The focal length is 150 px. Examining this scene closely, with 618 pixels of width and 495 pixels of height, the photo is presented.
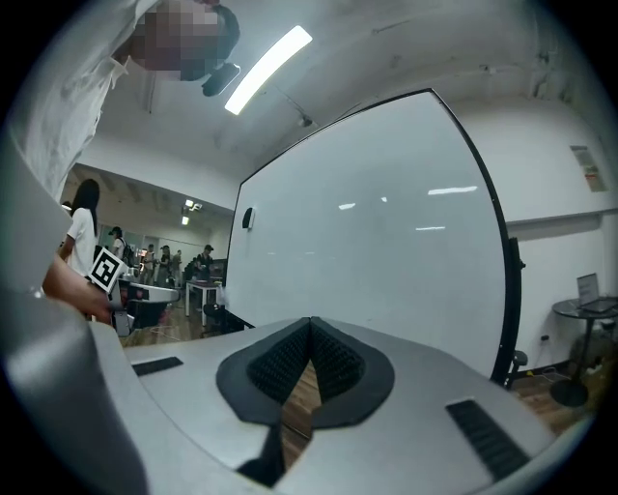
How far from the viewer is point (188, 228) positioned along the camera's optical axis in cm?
403.7

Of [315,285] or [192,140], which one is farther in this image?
[192,140]

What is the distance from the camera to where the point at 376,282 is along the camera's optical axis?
0.358 metres

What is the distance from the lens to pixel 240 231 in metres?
0.862

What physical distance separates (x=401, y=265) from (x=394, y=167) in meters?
0.284

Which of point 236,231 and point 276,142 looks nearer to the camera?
point 236,231

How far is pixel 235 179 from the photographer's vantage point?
268.2 centimetres

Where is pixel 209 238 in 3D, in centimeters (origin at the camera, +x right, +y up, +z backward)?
(-342.6, 26.7, -437.4)

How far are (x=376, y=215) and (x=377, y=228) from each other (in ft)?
0.131

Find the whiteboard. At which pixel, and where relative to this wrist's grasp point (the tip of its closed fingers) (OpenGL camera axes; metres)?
(386, 242), offset (0.211, 0.063, -0.251)

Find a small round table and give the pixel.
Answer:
(584, 309)

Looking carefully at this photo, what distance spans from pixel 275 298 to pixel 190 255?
5.174 metres

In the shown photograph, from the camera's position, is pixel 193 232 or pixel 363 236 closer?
pixel 363 236

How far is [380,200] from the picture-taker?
1.251ft

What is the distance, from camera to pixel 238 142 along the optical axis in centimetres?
239.0

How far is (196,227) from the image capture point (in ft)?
13.769

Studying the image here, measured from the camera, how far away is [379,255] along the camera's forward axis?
0.366 m

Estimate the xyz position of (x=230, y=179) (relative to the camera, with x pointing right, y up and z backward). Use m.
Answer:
(-1.623, 1.367, -2.606)

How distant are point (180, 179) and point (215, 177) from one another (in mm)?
676
